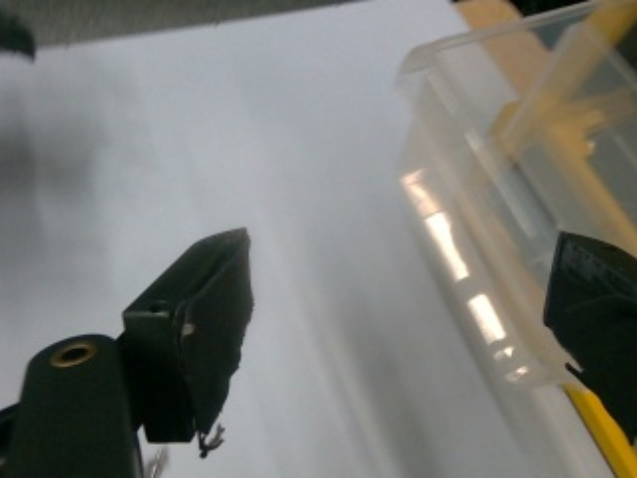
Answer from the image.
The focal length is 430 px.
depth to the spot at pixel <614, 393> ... 7.5 cm
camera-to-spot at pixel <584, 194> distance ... 21.8 cm
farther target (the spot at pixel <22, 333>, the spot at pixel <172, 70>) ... the spot at pixel <172, 70>
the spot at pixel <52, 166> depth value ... 33.6 cm
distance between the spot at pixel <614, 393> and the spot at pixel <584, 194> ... 17.6 cm
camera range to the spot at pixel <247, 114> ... 36.9 cm
